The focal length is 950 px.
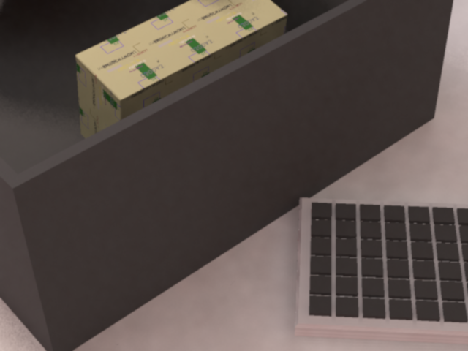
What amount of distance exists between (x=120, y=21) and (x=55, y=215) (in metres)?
0.420

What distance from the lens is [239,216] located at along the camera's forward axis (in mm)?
729

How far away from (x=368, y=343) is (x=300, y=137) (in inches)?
6.40

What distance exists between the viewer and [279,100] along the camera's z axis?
683mm

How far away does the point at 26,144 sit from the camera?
83.4cm

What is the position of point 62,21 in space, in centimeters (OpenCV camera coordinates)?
(-17.5, -15.7, 97.1)

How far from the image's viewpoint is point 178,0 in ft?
3.264

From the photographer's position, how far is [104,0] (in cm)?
99.7

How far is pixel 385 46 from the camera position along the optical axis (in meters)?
0.738

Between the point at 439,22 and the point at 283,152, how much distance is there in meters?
0.175

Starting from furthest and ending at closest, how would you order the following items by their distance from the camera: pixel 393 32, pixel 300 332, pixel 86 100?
pixel 86 100, pixel 393 32, pixel 300 332

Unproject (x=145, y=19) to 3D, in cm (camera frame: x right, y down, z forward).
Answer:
(-9.0, -15.9, 97.1)

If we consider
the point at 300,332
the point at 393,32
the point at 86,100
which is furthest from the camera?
the point at 86,100

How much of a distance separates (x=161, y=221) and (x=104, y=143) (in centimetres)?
9.9

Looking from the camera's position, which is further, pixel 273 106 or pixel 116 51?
pixel 116 51

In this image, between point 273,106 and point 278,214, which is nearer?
point 273,106

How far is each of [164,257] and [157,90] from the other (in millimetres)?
142

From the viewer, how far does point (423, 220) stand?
74.0cm

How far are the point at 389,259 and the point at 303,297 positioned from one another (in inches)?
2.89

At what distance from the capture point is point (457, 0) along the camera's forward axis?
991 millimetres

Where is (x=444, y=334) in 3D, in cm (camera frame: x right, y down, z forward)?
(14.7, 11.1, 66.7)

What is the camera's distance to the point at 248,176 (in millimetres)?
708

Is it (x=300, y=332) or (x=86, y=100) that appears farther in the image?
(x=86, y=100)
